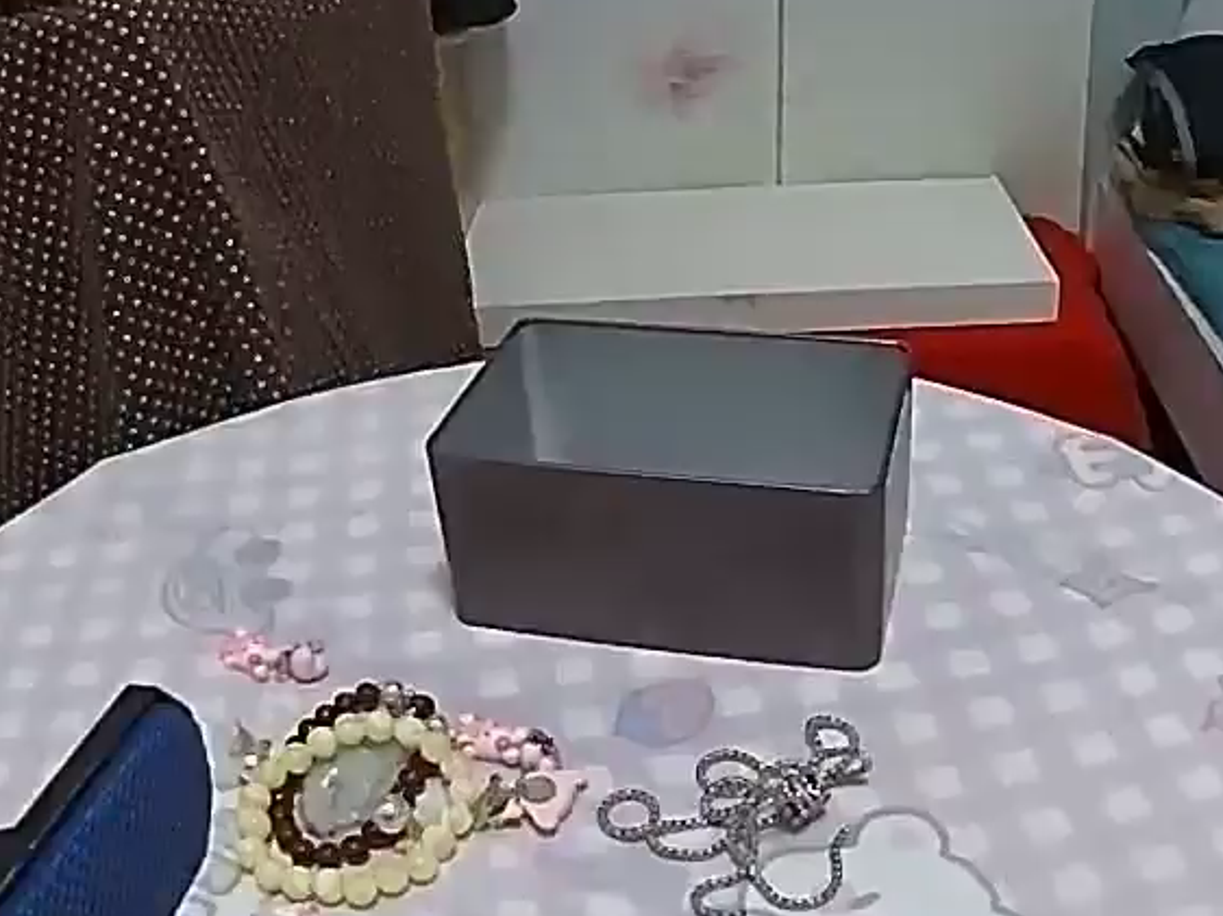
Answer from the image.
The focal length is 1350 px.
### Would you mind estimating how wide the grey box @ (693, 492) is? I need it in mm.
146mm

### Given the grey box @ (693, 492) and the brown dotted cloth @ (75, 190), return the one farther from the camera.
the brown dotted cloth

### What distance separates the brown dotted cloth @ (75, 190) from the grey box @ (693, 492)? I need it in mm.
595mm

